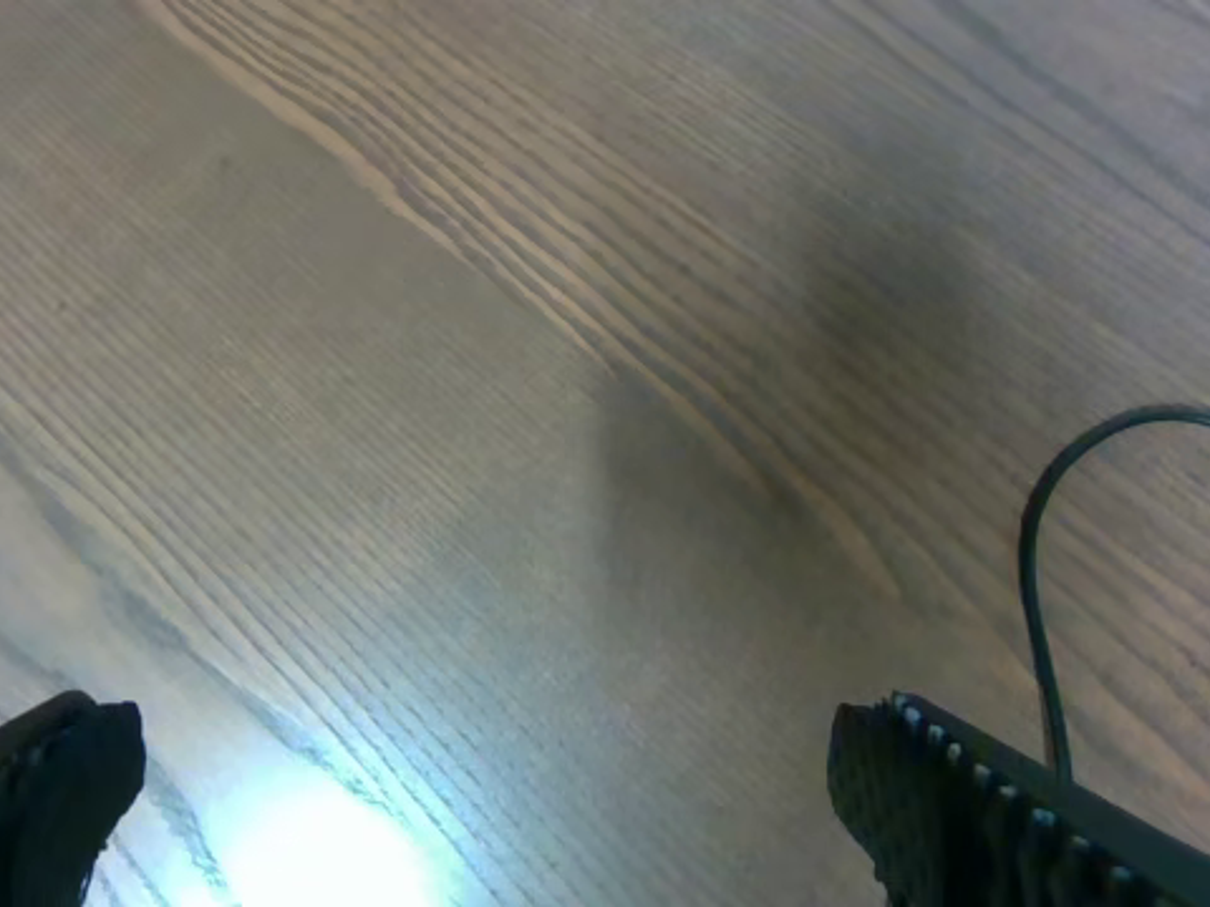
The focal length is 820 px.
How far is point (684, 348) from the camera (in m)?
0.332
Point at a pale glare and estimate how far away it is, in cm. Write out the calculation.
Pixel: (323, 852)
Endpoints: (230, 845), (414, 845)
Apparent size = 414 - 230 = 184 px
Physical size ≈ 6.9 cm
Distance from the camera = focal length × physical size / apparent size = 820 × 6.9 / 184 = 30.8 cm
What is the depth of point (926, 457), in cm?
31.6
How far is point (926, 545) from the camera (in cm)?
30.9
